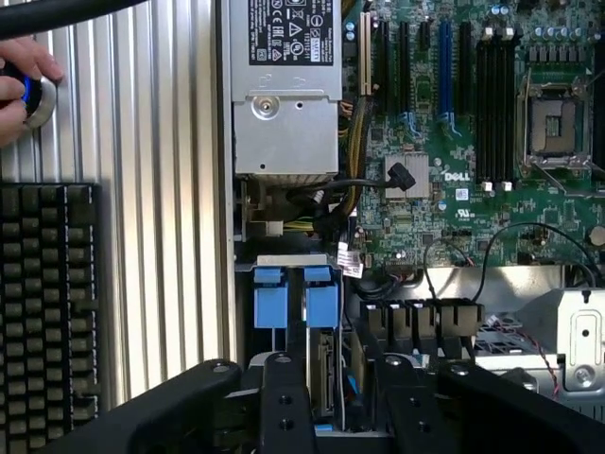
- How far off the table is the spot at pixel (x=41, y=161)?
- Its height is 0.0 centimetres.
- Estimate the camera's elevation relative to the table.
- It's 39.7 centimetres up.
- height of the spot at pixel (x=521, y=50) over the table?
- It's 1.8 centimetres up.
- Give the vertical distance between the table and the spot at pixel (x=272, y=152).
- Its height is 16.9 centimetres.
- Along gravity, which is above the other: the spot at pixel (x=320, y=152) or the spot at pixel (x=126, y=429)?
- It's the spot at pixel (x=126, y=429).
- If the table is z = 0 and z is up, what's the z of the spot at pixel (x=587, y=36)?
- Its height is 1.6 centimetres.
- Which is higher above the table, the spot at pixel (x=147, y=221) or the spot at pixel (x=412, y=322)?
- The spot at pixel (x=412, y=322) is higher.
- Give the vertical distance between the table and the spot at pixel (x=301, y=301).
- Its height is 14.7 centimetres.
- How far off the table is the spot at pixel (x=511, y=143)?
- It's 1.9 centimetres up.
